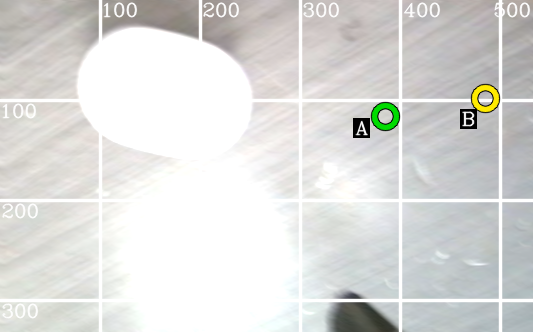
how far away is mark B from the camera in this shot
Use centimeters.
Around 17.8 centimeters

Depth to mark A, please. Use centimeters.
Around 17.0 centimeters

